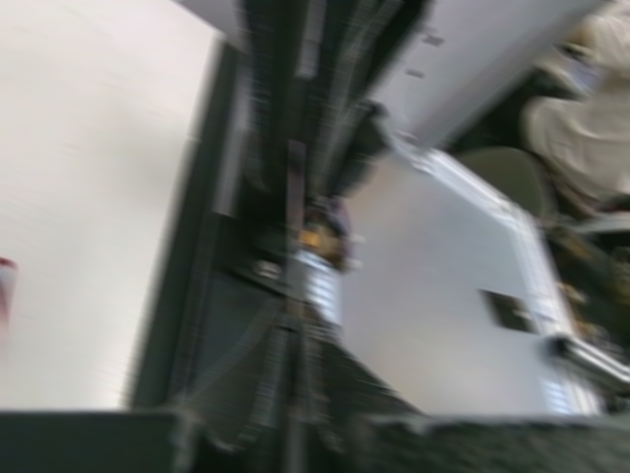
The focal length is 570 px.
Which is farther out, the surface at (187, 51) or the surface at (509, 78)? The surface at (509, 78)
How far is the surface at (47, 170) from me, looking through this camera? 40 cm
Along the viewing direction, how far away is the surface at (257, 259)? 48 cm
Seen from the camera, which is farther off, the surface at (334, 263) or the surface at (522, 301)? The surface at (522, 301)
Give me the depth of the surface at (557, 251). 301 cm
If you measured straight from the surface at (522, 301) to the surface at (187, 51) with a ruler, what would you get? 54 cm
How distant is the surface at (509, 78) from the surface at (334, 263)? 39 cm
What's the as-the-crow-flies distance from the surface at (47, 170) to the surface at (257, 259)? 18 cm
